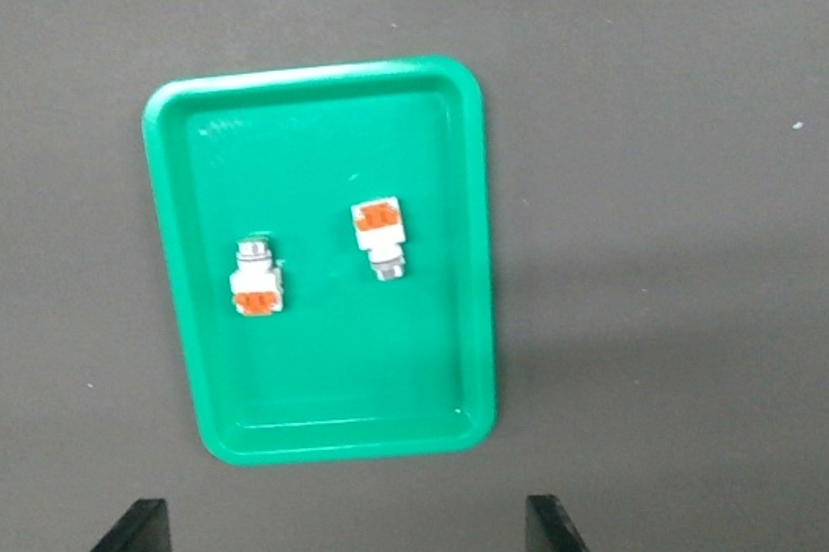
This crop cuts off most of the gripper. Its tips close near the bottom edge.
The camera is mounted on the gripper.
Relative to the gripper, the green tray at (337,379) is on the left.
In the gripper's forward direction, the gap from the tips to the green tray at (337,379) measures 15.4 inches.
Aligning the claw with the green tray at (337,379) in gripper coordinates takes 1.5 inches to the left and 1.5 inches down.
